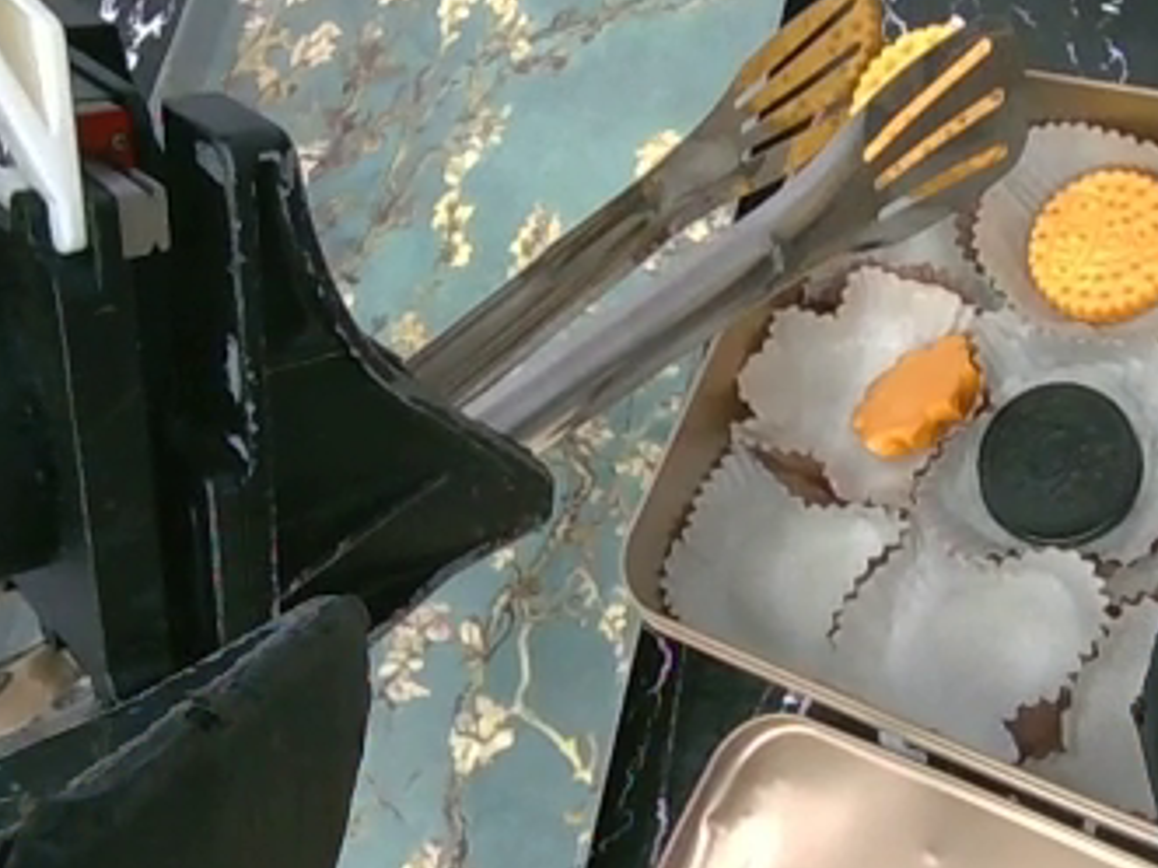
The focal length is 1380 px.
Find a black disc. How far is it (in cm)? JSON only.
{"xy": [1065, 463], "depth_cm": 38.5}
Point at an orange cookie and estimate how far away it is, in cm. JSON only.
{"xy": [1110, 239], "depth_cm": 40.1}
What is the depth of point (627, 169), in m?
0.497
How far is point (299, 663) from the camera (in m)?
0.129
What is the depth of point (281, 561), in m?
0.225
